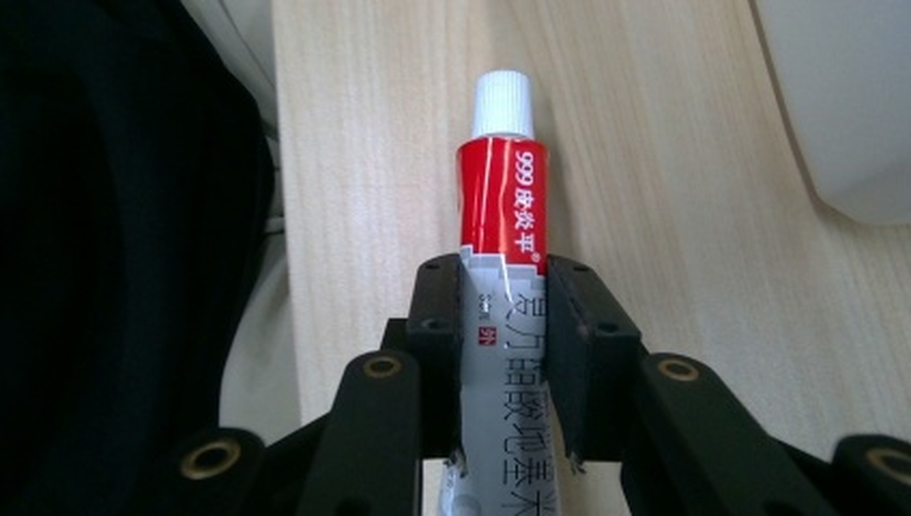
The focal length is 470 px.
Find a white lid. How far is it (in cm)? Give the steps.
Position in the image: (503, 87)
Edge pixels: (475, 105), (529, 105)
Apparent size = 529 − 475 = 54 px
Physical size ≈ 1.1 cm
Distance = focal length × physical size ÷ apparent size = 470 × 1.1 ÷ 54 = 9.6 cm
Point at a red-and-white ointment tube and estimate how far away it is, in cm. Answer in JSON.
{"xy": [501, 478], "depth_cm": 8.0}
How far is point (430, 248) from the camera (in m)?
0.13
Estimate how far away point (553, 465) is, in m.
0.08
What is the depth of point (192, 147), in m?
0.19
